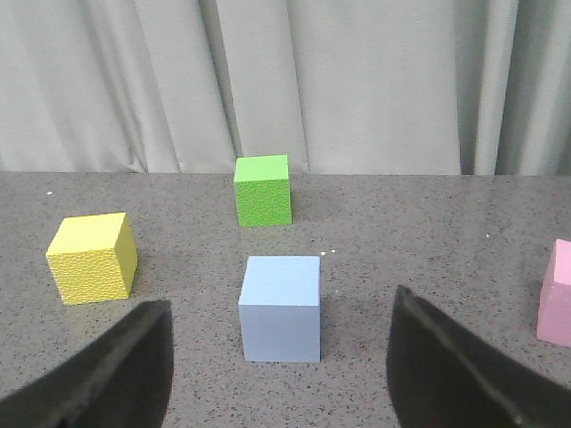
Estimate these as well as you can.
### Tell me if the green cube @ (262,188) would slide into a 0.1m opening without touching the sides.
Yep.

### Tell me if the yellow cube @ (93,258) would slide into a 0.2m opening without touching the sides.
Yep.

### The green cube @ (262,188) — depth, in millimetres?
Around 530mm.

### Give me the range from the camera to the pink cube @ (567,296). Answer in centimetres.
Its depth is about 36.0cm.

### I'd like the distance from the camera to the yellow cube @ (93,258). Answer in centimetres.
Approximately 43.9cm.

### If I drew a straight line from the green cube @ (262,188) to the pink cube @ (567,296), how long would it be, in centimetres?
~29.9cm

